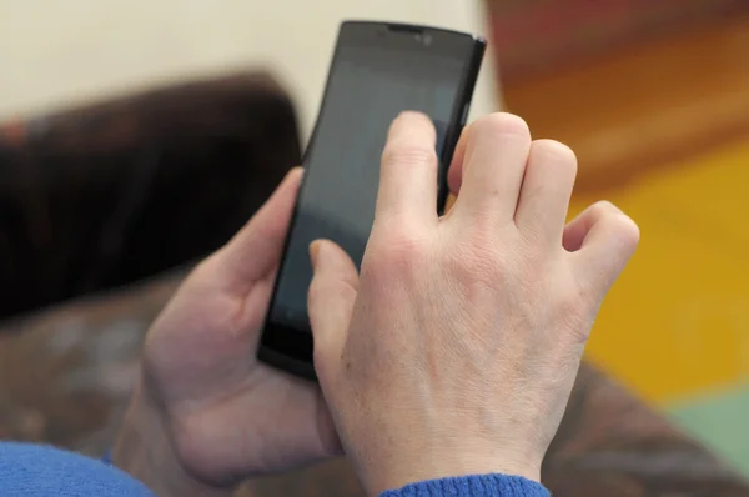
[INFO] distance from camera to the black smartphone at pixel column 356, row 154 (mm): 418
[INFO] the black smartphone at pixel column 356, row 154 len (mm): 130
